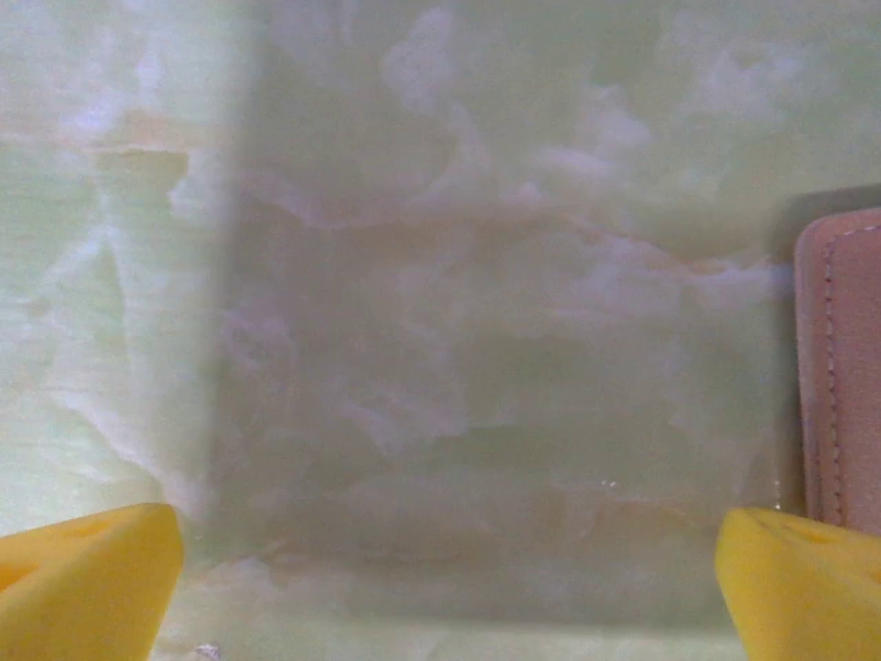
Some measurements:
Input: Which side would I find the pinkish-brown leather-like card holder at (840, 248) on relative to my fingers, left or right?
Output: right
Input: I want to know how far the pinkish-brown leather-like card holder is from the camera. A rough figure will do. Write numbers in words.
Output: three inches
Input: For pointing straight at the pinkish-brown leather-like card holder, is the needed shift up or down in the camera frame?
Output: up
